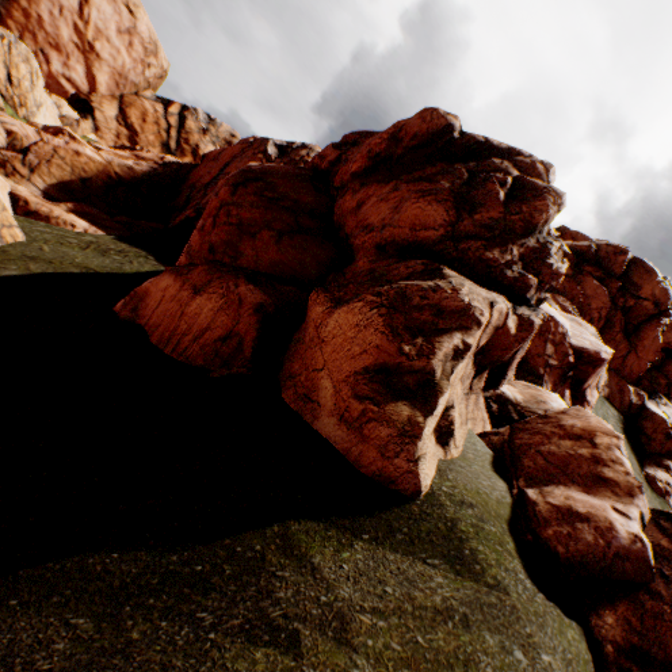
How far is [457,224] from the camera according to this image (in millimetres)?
8937

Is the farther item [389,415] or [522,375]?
[522,375]

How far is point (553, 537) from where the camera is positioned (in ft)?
17.3

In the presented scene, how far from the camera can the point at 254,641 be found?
3308mm

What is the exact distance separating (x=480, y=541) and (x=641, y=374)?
54773 millimetres

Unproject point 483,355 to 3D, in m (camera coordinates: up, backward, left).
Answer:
(-0.45, -9.33, -3.04)

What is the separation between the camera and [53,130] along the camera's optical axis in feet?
115

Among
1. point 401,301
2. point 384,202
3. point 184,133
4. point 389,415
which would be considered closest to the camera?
point 389,415

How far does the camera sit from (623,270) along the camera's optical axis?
45.9m

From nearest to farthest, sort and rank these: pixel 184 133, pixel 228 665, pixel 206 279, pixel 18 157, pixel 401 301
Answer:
pixel 228 665 < pixel 401 301 < pixel 206 279 < pixel 18 157 < pixel 184 133

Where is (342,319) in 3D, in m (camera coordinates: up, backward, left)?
(0.26, -7.43, -0.08)

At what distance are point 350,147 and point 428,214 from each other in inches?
197

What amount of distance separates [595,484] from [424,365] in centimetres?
294

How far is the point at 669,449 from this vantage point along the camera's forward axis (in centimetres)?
4251

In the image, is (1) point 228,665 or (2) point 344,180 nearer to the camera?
(1) point 228,665

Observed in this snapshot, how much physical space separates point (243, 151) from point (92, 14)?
32463mm

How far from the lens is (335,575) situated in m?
4.09

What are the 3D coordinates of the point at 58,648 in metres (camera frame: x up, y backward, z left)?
(-2.61, -3.24, 2.31)

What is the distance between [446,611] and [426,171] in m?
9.03

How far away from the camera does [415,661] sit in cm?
341

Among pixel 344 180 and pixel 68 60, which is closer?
pixel 344 180

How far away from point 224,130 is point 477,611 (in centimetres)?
7204

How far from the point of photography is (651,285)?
43872mm
